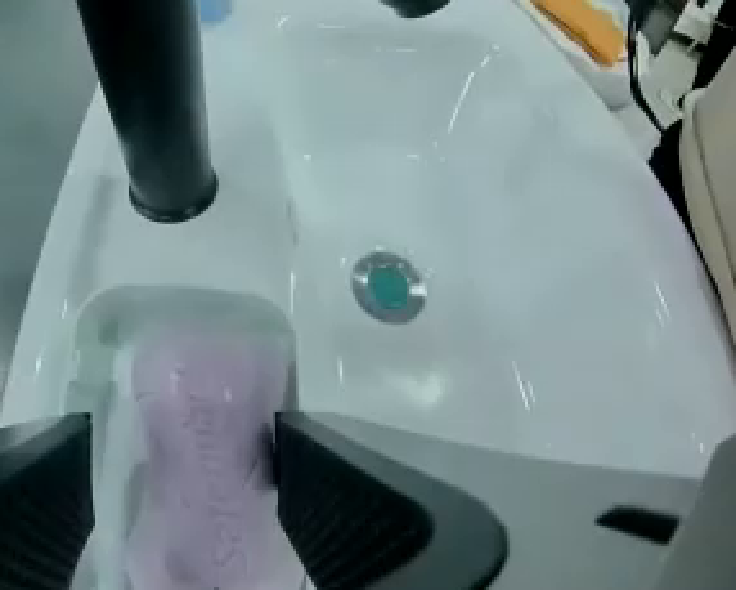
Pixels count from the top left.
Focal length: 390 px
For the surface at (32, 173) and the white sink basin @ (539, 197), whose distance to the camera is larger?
surface at (32, 173)
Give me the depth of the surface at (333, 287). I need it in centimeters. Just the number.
30.1
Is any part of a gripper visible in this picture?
Yes, dark gripper jaws can be seen along the bottom of the picture.
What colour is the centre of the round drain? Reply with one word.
Green
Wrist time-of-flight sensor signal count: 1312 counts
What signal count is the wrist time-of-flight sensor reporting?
1312 counts
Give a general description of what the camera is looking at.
The camera looks down into a glossy white sink with a round drain and a dark cylindrical fixture at the upper left. The gripper's dark jaws are around a pale pink bar with raised lettering, which sits in a recess beside the bowl. Some assorted items, including something orange, are in the background at the upper right.
